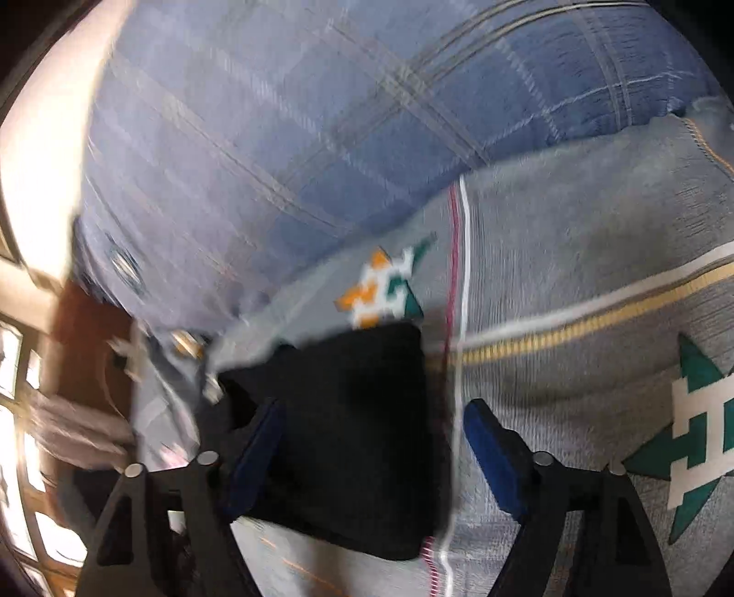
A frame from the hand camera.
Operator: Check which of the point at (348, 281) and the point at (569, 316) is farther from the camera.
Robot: point at (348, 281)
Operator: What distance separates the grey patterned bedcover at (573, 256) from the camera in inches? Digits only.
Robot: 5.1
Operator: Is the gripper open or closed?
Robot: Open
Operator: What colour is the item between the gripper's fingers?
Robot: It is black.
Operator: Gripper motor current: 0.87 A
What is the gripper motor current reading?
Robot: 0.87 A
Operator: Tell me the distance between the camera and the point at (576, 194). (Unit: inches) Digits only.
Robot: 5.3
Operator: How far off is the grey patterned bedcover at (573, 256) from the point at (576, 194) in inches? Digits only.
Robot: 2.0
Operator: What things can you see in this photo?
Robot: Plaid pillow, patterned bedcover, dark cloth-like item, gripper fingers, window
